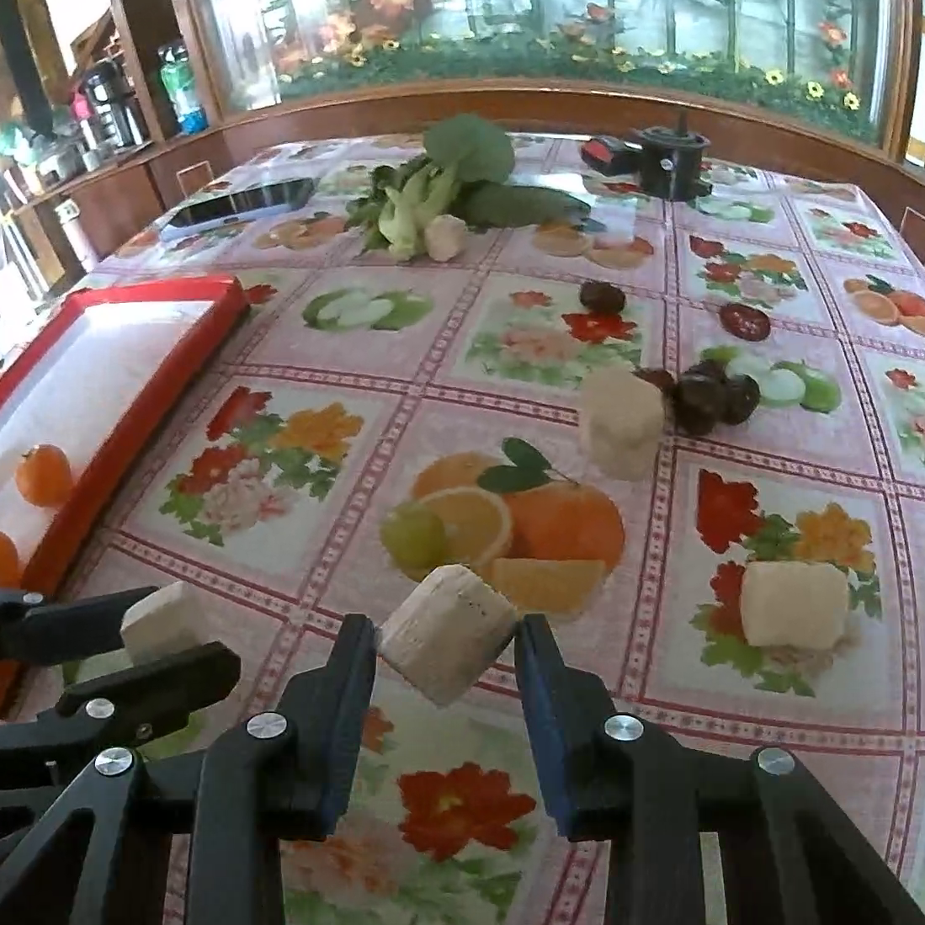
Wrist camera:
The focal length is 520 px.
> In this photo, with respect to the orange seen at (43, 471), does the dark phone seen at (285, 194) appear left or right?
Right
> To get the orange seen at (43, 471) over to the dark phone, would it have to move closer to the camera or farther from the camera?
Farther
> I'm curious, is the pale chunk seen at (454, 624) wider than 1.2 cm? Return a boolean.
True
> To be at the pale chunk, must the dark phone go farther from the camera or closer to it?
Closer
